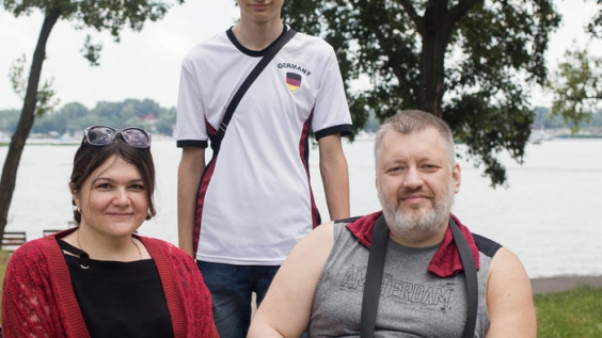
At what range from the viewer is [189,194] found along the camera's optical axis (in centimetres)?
344

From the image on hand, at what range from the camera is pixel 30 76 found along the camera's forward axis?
2301 cm

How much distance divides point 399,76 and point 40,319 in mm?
14232

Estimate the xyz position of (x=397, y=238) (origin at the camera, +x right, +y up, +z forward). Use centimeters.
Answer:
(29, -21, 293)

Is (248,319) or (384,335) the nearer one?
(384,335)

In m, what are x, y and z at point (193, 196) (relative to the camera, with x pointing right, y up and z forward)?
(-0.38, -0.10, 3.44)

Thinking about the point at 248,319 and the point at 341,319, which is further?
the point at 248,319

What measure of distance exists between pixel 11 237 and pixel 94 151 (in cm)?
2575

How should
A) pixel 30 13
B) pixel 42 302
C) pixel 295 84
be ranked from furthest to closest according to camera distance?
pixel 30 13 > pixel 295 84 > pixel 42 302

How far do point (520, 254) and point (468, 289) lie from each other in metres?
27.9

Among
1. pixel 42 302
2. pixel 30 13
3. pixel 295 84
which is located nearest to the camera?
pixel 42 302

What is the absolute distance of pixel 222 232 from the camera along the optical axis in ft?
11.0

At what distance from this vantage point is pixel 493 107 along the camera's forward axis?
17.3 m

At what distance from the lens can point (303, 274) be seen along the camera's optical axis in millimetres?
2912

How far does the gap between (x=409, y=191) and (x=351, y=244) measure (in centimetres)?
25

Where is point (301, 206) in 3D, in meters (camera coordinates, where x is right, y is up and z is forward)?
(0.00, -0.13, 3.39)

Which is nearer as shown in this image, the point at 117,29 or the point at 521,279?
the point at 521,279

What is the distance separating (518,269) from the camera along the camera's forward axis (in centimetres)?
288

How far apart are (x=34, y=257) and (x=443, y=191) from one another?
119 centimetres

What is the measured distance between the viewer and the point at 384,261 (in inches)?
113

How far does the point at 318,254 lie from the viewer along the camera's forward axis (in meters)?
2.93

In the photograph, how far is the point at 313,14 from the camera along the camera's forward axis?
50.0ft

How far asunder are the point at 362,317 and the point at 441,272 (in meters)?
0.26
